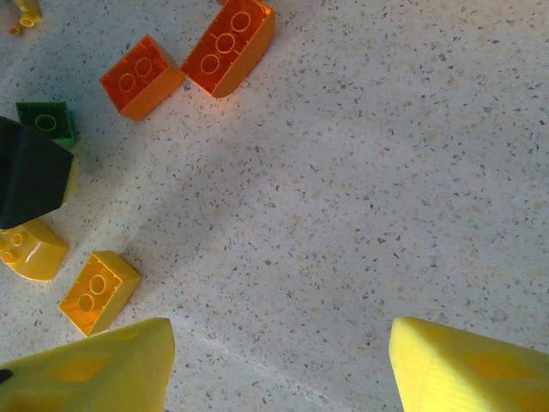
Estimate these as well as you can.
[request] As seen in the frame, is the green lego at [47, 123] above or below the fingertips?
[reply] above
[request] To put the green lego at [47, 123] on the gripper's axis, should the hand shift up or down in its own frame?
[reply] up
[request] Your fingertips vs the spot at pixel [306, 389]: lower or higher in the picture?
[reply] higher
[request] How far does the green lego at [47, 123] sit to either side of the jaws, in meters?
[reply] left by 0.173 m
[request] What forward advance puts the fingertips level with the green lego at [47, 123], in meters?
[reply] around 0.183 m
